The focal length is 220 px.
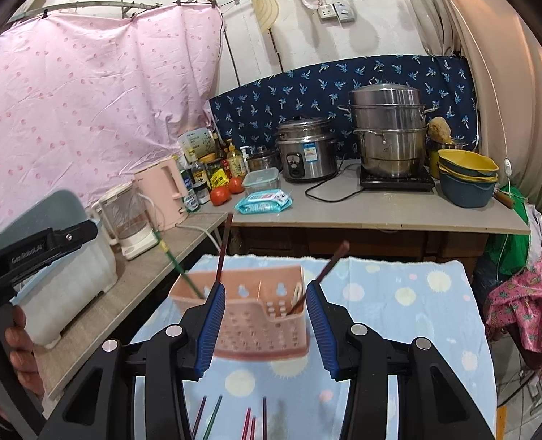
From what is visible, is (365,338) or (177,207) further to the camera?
(177,207)

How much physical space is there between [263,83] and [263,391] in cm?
124.4

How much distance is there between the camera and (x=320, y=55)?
3.054 feet

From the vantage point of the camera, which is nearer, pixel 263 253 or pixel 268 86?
pixel 263 253

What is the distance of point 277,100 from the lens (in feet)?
3.47

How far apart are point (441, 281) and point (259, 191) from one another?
66.7 centimetres

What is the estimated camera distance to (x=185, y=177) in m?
0.91

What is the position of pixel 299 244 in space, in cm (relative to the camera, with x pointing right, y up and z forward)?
(10.6, -9.1, 84.1)

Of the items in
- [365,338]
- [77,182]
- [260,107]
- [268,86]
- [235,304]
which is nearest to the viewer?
[365,338]

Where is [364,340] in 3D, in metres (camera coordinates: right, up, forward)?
(0.034, -0.042, 0.067)

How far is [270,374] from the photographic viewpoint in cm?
28.6

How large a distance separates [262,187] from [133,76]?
823 millimetres

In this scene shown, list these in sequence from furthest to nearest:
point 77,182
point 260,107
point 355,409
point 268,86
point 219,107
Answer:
point 219,107
point 260,107
point 268,86
point 77,182
point 355,409

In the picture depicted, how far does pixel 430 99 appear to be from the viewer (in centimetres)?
73.6

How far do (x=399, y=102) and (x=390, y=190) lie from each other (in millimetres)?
314

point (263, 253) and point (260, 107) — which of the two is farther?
point (260, 107)

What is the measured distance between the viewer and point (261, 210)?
0.76 metres

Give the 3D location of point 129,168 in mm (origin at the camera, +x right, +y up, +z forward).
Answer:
(-596, 226, 797)

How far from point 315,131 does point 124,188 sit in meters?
0.73

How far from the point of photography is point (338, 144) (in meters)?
1.09

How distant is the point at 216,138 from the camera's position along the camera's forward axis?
1.13 meters

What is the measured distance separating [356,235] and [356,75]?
0.75 metres

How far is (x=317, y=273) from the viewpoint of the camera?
47.9 cm
